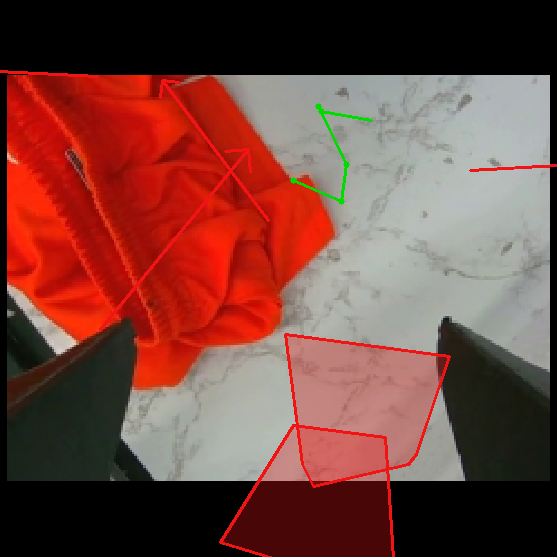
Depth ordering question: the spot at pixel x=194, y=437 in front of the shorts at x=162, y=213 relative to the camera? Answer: no
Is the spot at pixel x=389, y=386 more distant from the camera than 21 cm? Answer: yes
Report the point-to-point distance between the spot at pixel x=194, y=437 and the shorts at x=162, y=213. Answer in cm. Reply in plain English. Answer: Estimated: 19.4 cm.
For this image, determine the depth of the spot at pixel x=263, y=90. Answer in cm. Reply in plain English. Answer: The depth is 39.9 cm.
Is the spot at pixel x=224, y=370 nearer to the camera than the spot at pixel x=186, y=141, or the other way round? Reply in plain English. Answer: The spot at pixel x=186, y=141 is closer to the camera.
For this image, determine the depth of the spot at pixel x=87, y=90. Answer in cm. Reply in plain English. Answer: The depth is 35.2 cm.
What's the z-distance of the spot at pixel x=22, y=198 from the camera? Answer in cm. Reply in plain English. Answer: It's roughly 36.3 cm from the lens.
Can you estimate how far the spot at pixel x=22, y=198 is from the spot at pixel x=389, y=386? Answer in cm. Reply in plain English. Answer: Looks like 32.4 cm.
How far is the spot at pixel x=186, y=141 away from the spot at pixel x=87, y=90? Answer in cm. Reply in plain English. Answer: roughly 7.2 cm
